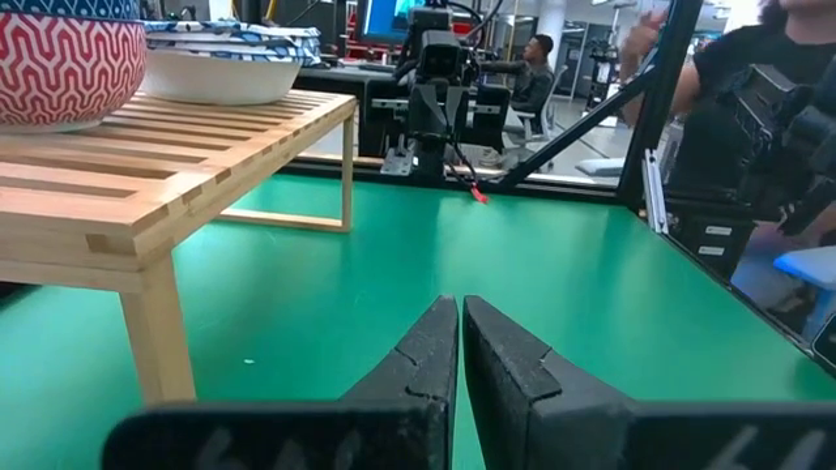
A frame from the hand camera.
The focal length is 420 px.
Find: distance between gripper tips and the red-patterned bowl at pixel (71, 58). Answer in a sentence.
The red-patterned bowl at pixel (71, 58) lies roughly 21.5cm from the fingertips.
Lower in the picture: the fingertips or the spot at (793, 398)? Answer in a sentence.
The spot at (793, 398) is lower in the picture.
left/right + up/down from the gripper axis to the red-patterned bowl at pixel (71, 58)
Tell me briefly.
The gripper should go 17.1cm to the left and 6.8cm up.
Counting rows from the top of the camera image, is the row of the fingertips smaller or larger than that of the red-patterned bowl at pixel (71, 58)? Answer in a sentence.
The row number is larger for the fingertips.
